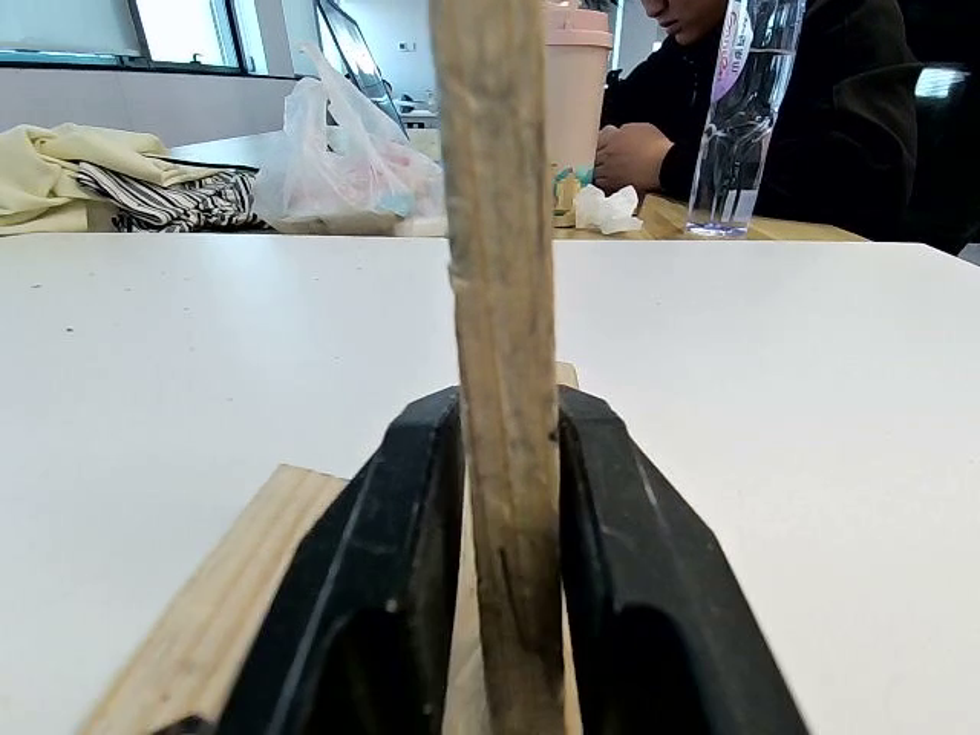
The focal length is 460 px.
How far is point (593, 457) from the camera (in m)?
0.069
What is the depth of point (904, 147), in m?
0.482
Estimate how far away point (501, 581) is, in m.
0.068
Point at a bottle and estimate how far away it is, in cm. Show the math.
Pixel: (760, 34)
Edge pixels: (710, 108), (776, 123)
Span in the image = √((776 - 710)² + (123 - 108)²) = 68 px
True span ≈ 5.9 cm
Depth = focal length · true span / span in the image = 460 · 5.9 / 68 = 39.9 cm
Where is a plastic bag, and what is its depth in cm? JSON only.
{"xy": [348, 176], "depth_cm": 40.2}
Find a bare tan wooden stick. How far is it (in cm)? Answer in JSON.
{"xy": [487, 39], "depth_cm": 5.2}
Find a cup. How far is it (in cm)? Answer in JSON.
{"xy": [576, 34], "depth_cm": 41.6}
